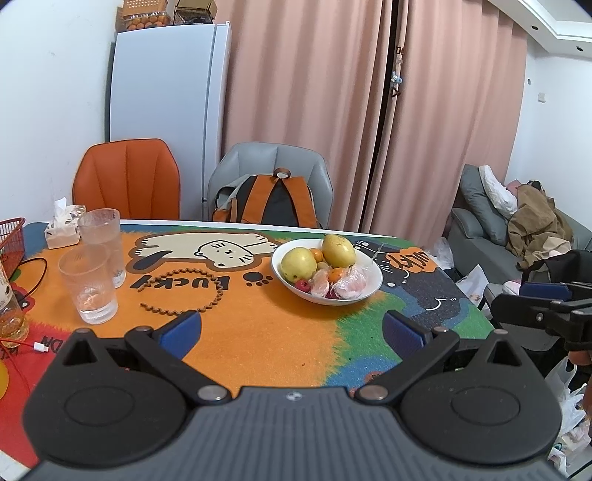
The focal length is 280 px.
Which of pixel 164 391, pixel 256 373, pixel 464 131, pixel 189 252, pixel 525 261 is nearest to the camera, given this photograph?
pixel 164 391

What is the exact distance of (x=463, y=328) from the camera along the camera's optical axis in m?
0.429

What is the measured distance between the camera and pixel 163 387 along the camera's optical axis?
0.057 meters

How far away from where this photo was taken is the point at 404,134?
1.644 metres

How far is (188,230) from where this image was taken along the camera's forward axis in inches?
25.06

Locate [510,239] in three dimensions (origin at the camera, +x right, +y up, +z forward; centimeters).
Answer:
(167.7, 5.1, 163.4)

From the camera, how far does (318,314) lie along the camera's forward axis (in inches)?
17.12

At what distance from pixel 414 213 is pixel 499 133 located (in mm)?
1180

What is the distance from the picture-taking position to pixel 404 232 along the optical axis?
2051mm

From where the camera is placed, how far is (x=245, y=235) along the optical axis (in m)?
0.651

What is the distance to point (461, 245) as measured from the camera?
1.888 meters

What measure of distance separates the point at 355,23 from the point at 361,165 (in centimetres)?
97.3

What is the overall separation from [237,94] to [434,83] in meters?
1.340

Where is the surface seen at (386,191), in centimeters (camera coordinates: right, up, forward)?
(65.2, 38.8, 182.4)

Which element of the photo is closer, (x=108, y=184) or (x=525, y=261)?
(x=108, y=184)

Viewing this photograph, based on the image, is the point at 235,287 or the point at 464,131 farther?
the point at 464,131

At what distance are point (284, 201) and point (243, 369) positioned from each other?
70.3cm
